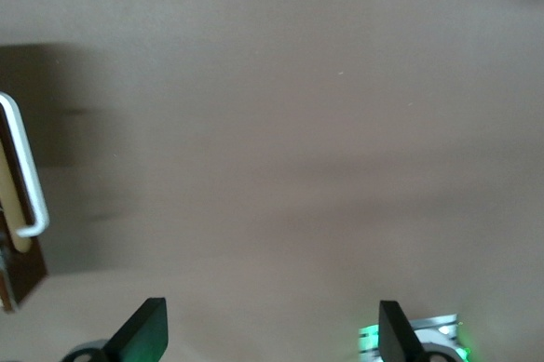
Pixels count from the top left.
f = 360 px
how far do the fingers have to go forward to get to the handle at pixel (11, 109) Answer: 240 mm
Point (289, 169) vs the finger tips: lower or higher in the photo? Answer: higher
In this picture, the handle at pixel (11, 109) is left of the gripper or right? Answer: left
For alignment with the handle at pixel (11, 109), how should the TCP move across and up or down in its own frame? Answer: 299 mm to the left and 108 mm up
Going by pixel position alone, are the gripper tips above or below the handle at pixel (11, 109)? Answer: below
